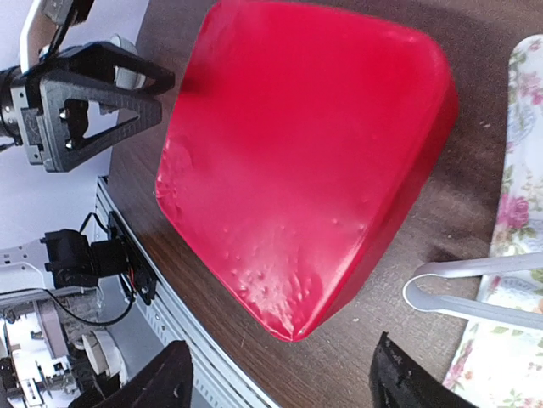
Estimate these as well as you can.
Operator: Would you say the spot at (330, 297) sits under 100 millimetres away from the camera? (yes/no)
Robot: No
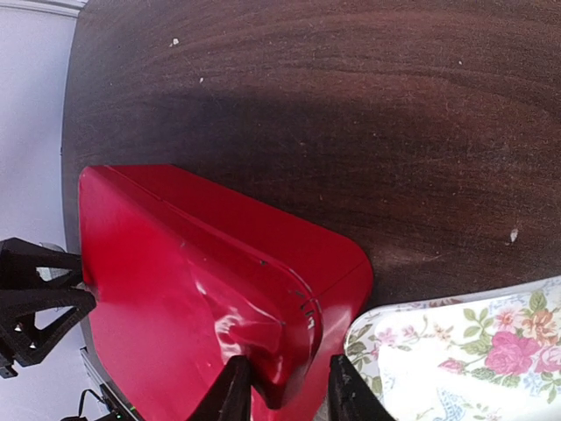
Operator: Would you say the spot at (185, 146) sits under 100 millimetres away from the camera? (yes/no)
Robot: No
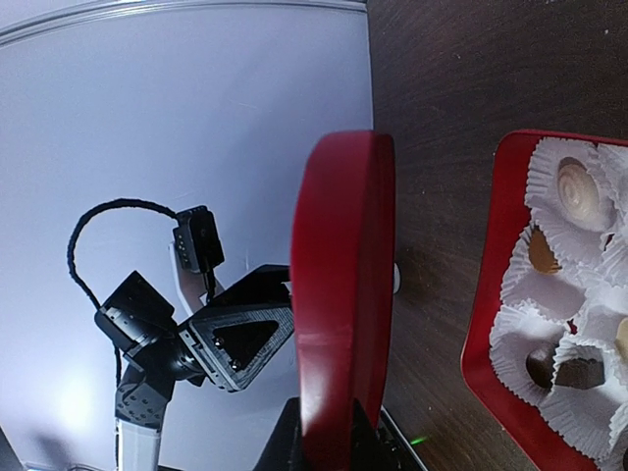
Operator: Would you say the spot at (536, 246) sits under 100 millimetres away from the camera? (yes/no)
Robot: No
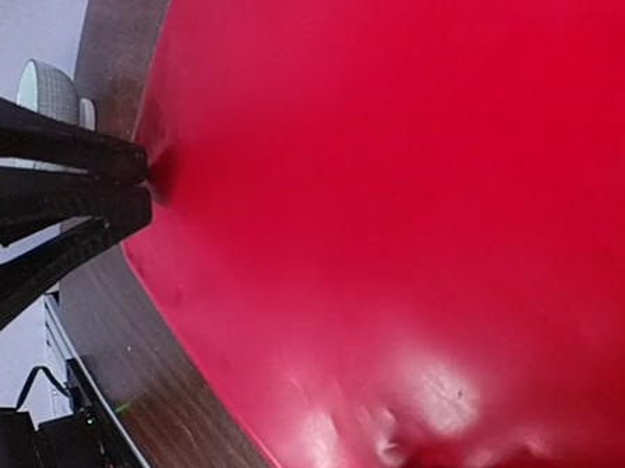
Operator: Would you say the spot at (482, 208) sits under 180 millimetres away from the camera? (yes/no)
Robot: Yes
